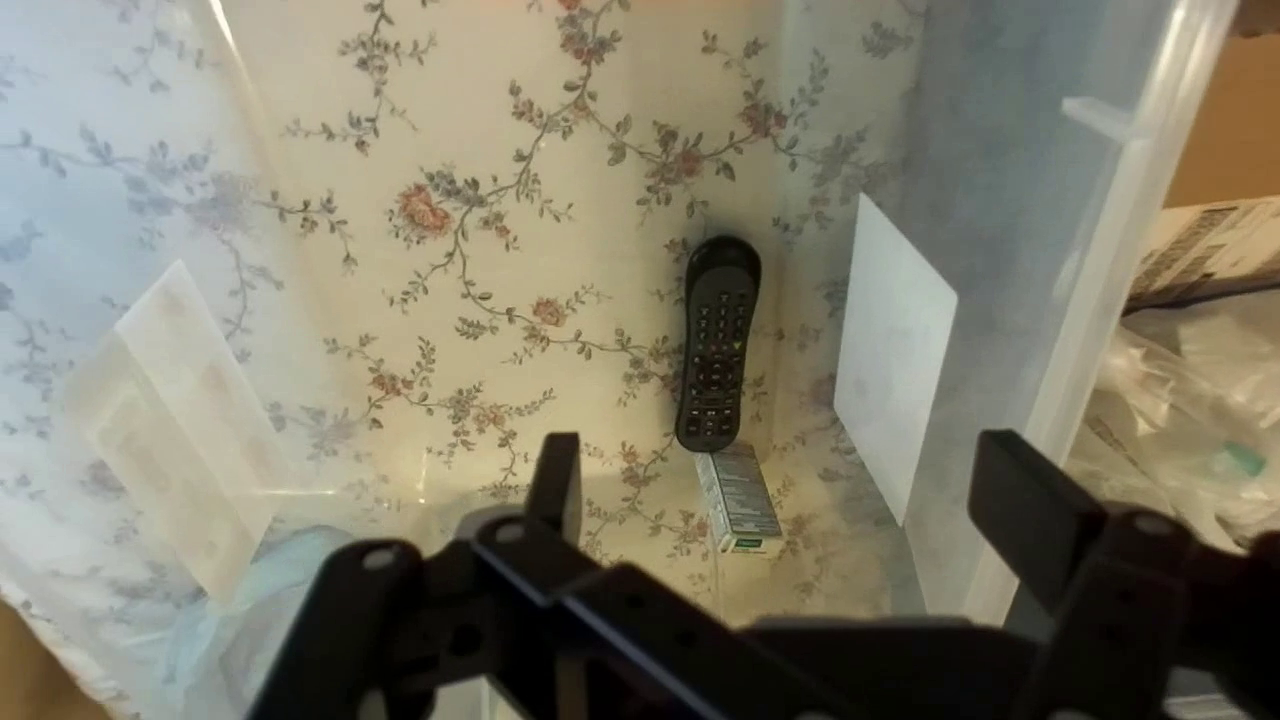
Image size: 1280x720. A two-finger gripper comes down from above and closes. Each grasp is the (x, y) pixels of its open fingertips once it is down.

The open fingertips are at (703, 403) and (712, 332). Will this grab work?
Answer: No

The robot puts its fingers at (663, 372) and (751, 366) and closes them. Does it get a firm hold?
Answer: Yes

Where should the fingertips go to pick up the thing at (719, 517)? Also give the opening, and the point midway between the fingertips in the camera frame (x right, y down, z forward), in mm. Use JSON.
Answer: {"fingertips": [[665, 370], [749, 359]], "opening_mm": 65, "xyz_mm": [48, 0, 562]}

